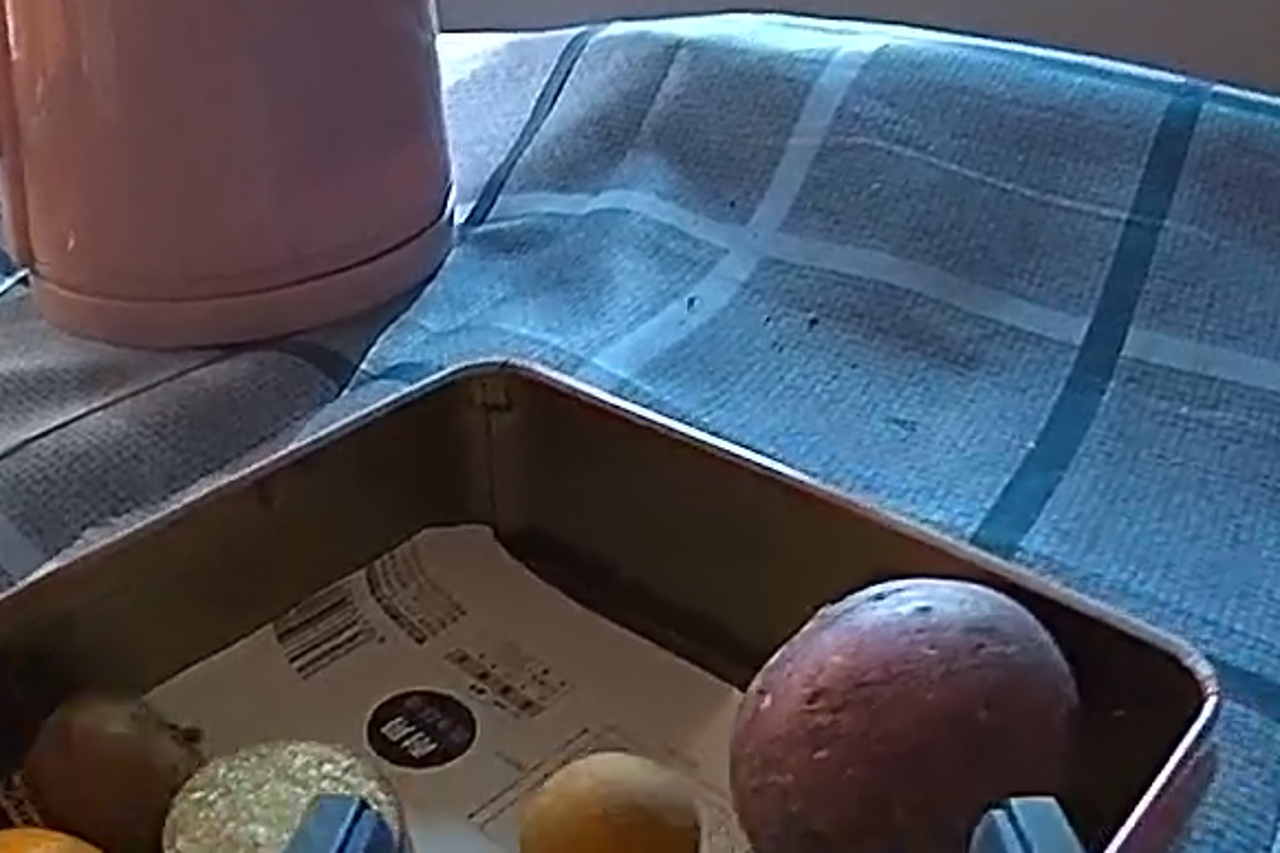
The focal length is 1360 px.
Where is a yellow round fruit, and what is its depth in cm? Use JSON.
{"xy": [604, 832], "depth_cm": 18.5}
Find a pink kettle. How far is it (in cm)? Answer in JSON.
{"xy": [212, 126], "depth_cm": 34.2}
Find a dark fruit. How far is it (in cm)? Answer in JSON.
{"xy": [921, 704], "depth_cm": 16.8}
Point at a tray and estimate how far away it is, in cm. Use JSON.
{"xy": [653, 523], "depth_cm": 23.5}
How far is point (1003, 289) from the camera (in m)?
0.351
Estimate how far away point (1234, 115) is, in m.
0.365
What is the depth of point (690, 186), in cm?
40.2
